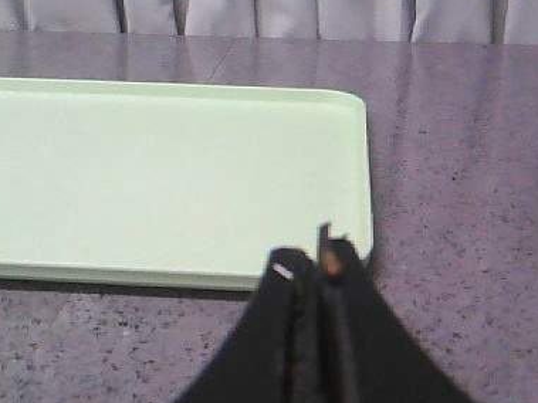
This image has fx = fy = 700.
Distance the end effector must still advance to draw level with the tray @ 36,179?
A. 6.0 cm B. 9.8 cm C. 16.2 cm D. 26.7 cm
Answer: D.
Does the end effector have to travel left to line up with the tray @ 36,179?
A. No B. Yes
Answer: B.
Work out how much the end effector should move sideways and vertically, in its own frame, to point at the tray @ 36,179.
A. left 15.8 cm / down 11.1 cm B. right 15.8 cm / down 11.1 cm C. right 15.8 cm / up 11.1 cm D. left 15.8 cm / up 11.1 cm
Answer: A.
